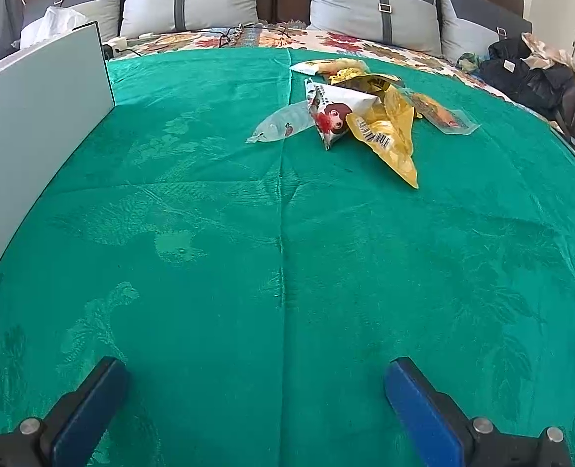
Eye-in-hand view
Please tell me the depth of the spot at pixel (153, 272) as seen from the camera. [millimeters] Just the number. 133
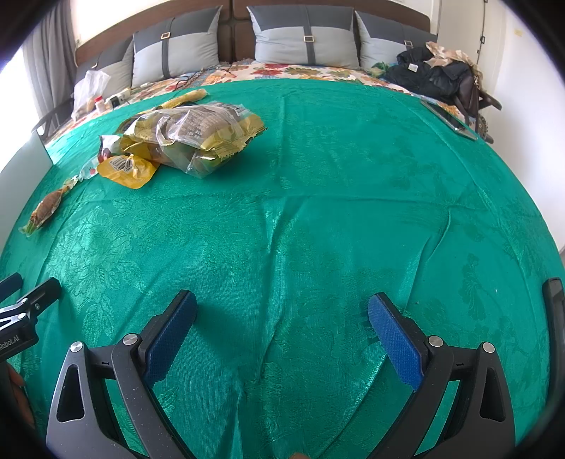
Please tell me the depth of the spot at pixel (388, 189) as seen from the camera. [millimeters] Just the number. 170
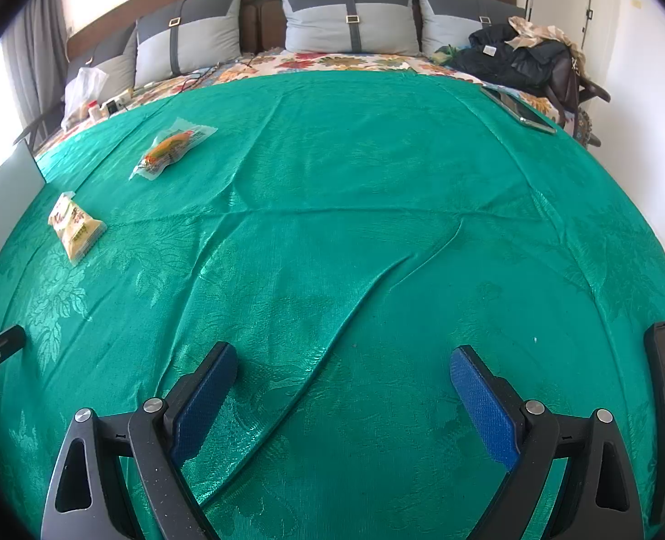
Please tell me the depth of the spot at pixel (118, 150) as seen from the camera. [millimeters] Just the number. 274
